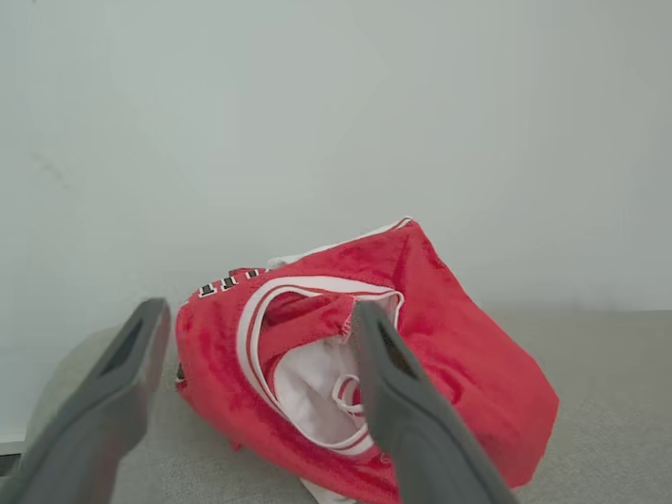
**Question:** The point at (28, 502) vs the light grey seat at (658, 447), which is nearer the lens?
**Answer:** point at (28, 502)

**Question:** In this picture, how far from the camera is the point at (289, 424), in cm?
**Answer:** 22.2

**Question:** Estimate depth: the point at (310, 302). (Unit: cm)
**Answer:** 24.3

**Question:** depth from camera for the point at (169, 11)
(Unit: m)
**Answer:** 0.424

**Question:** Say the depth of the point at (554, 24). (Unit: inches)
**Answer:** 23.5

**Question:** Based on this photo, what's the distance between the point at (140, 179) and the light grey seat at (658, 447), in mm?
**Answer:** 515

